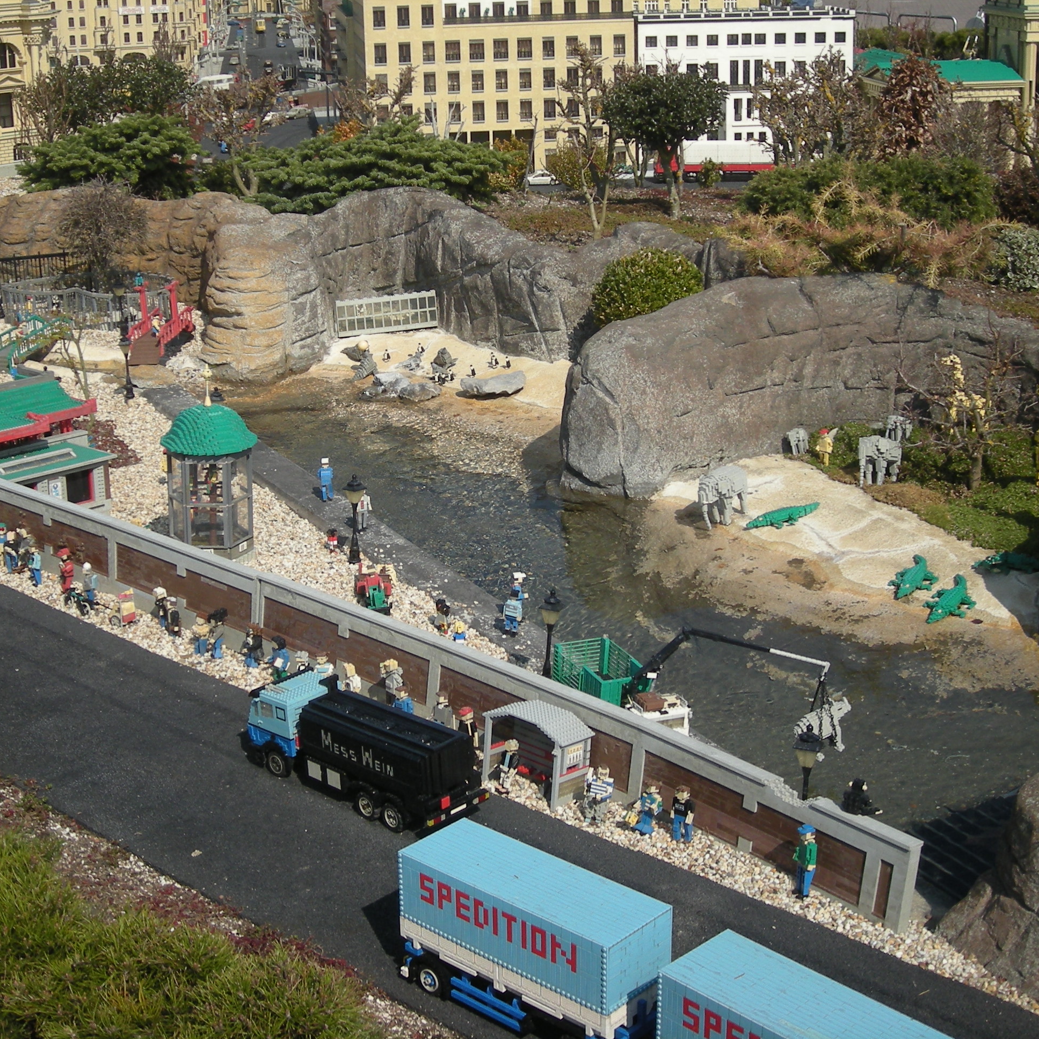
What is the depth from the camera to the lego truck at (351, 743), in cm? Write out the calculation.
Edges: (249, 700), (485, 800)
True span across the view ≈ 42.2 cm
Span in pixels = √((485 − 249)² + (800 − 700)²) = 256 px
Focal length ≈ 1770 px
Depth = focal length × true span / span in pixels = 1770 × 42.2 / 256 = 291.8 cm
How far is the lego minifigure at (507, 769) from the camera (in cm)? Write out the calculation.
Edges: (513, 737), (503, 790)
True span across the view ≈ 8.9 cm
Span in pixels = √((513 − 503)² + (790 − 737)²) = 54 px
Depth = focal length × true span / span in pixels = 1770 × 8.9 / 54 = 291.7 cm
